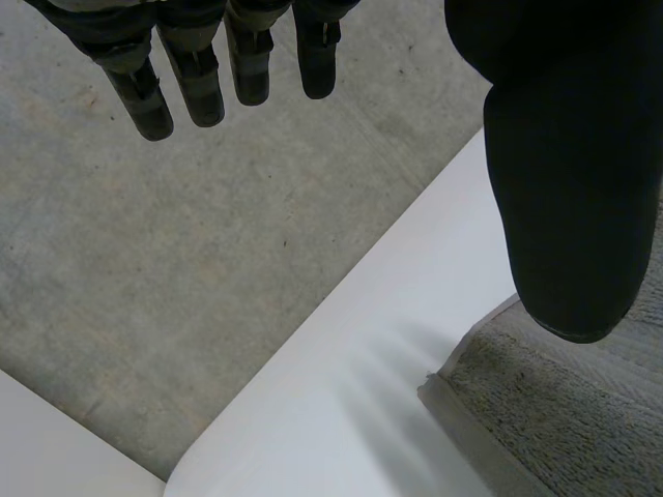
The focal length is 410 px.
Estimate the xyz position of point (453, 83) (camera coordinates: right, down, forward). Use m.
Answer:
(0.189, -0.264, 0.633)

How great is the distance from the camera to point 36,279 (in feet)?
1.675

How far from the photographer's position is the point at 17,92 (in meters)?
0.489

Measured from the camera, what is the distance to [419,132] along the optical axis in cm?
62.5

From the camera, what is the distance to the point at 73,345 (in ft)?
1.730

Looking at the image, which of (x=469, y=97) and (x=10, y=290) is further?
(x=469, y=97)

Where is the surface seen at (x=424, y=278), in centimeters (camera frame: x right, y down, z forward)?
(9.7, 2.8, 43.2)

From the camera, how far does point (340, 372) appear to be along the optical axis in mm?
417

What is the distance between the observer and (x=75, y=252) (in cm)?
51.9

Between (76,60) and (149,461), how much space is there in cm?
53.8

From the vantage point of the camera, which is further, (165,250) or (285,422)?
(165,250)

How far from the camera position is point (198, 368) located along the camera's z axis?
1.869 feet

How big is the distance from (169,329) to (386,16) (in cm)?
55.0

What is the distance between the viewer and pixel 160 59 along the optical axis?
0.524 meters

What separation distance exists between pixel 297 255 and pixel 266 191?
102 millimetres

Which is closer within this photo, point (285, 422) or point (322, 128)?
point (285, 422)

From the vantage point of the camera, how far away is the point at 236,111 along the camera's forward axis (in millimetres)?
555

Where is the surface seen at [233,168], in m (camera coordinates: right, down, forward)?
(-0.136, -0.116, 0.560)

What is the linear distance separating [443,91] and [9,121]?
0.589 meters

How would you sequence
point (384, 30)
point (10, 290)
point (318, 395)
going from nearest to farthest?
point (318, 395)
point (10, 290)
point (384, 30)

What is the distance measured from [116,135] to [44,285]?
21.3 centimetres

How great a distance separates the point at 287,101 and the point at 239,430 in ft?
1.438

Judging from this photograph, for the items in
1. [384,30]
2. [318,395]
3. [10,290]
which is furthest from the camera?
[384,30]
